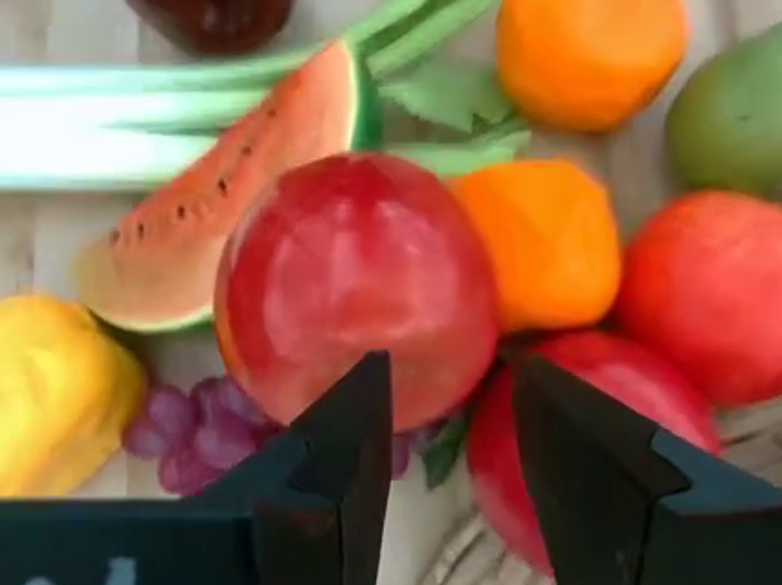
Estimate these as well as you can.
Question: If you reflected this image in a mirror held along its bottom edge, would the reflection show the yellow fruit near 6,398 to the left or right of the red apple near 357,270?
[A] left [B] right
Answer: [A]

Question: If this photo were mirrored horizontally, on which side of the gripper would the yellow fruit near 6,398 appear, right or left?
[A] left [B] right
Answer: [B]

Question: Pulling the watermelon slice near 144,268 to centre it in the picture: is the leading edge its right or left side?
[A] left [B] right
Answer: [B]

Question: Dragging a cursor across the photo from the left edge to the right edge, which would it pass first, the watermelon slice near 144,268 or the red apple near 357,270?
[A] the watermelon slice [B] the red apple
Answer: [A]

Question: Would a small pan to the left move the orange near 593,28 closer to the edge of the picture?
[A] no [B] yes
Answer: [B]

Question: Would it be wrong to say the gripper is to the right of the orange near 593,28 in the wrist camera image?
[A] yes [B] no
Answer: [A]

